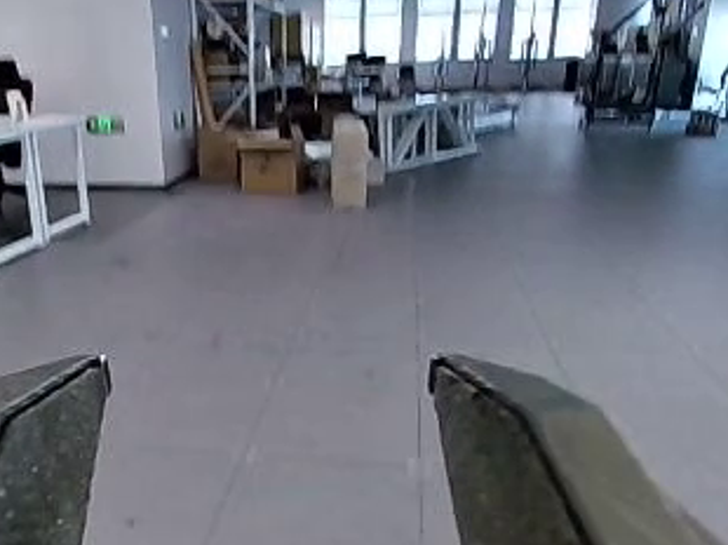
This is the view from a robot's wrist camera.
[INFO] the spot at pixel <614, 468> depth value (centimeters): 6.8
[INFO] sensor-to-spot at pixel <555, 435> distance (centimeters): 7.1
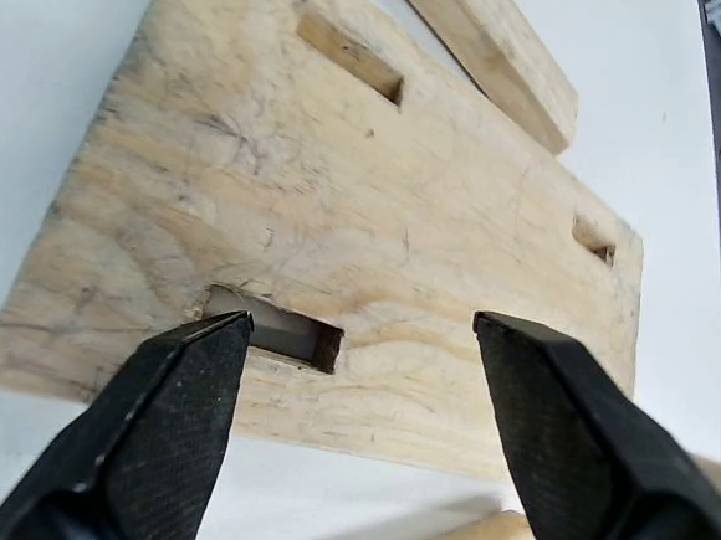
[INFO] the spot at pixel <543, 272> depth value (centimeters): 16.3
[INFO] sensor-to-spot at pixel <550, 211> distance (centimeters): 17.2
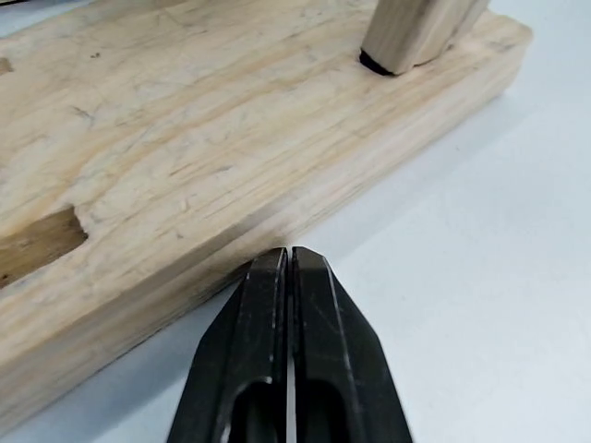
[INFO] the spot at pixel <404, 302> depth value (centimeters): 9.0
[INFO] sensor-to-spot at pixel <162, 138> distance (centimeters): 8.6
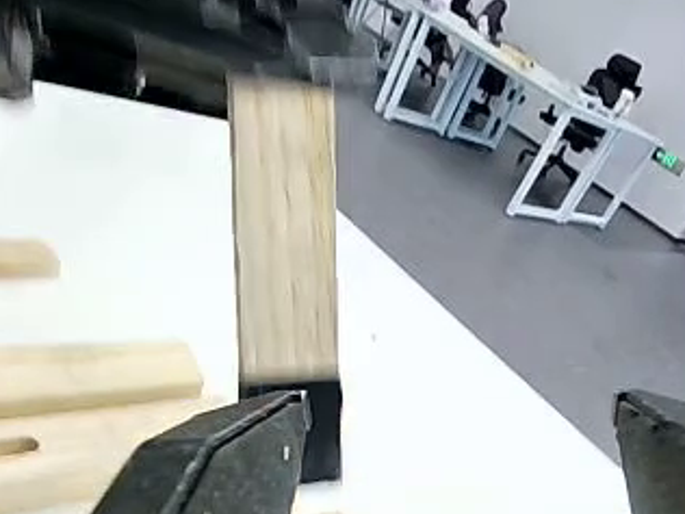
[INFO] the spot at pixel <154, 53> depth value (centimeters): 16.1
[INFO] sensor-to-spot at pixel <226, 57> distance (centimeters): 15.9
